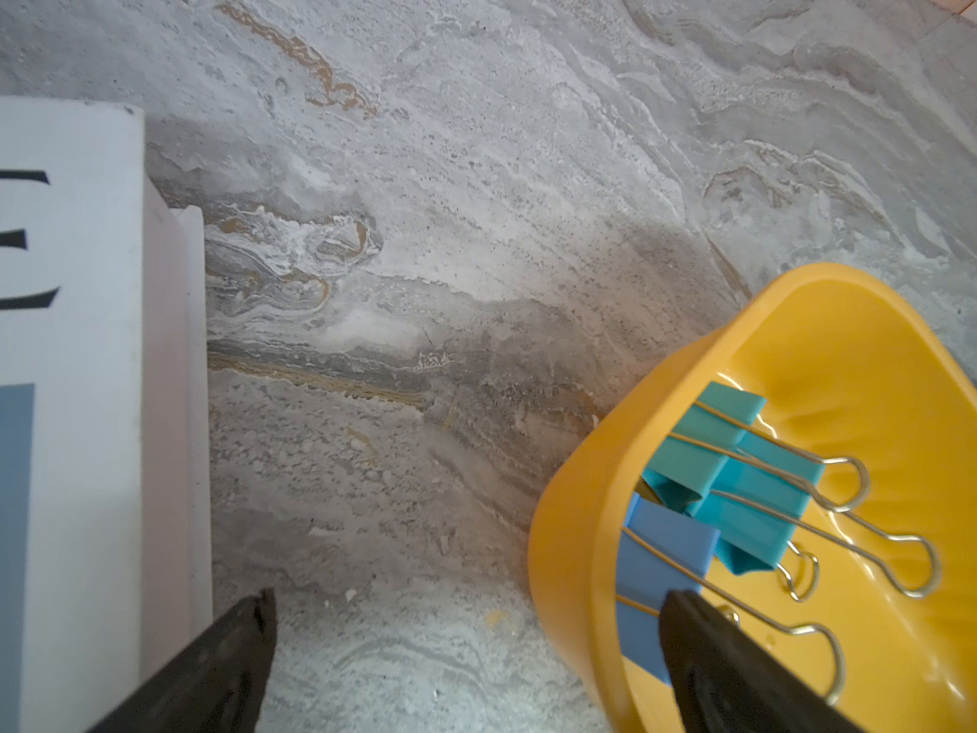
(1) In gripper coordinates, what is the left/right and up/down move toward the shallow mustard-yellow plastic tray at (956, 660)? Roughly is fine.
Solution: right 21 cm / down 10 cm
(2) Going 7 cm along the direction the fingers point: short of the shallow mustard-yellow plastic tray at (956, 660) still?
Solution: no
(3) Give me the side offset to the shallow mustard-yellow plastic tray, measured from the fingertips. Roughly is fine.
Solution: right 21 cm
